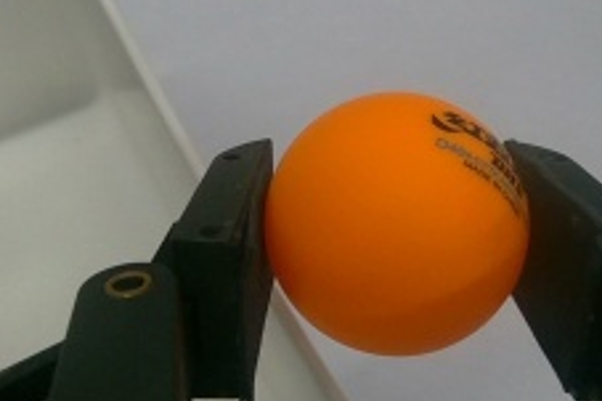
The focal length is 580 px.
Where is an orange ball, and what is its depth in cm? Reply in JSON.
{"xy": [396, 203], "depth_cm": 8.1}
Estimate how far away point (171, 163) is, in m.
0.244
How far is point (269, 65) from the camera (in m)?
0.271
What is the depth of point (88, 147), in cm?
24.4
